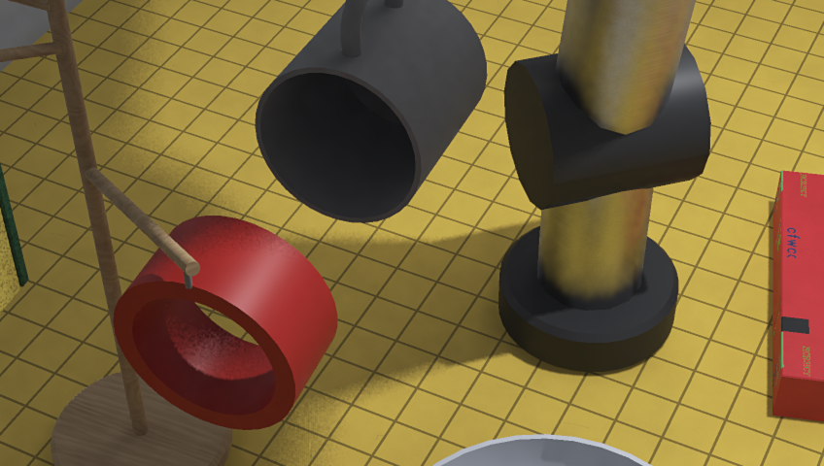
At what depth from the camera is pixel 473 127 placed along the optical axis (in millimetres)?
1149

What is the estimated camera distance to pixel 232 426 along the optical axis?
0.75 m

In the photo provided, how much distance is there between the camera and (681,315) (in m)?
1.00

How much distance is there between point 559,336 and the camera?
3.107 ft

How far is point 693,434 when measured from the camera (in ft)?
3.05

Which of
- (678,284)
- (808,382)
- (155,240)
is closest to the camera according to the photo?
(155,240)

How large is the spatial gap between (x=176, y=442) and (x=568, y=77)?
12.53 inches

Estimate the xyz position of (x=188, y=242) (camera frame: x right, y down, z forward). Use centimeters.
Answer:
(-10.5, 0.4, 71.2)

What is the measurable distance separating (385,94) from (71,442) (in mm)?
327

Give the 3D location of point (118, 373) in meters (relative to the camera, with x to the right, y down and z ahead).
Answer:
(-0.184, 0.088, 0.951)

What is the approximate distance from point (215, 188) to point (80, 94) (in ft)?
1.19

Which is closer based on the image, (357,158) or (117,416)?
(357,158)

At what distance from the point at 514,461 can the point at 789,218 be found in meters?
0.29

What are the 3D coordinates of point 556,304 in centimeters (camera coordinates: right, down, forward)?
(9.1, 4.5, 96.3)

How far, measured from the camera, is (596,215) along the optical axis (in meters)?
0.90

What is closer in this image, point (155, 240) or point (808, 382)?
point (155, 240)

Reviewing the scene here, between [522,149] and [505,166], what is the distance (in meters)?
0.21

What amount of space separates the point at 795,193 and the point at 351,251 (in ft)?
1.00

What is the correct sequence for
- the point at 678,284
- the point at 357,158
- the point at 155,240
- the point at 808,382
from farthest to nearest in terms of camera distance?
the point at 678,284 > the point at 808,382 > the point at 357,158 > the point at 155,240

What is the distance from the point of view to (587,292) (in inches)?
37.30

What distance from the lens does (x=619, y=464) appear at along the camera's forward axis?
0.83 m

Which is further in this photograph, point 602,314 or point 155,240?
point 602,314

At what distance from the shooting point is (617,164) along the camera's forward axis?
863mm
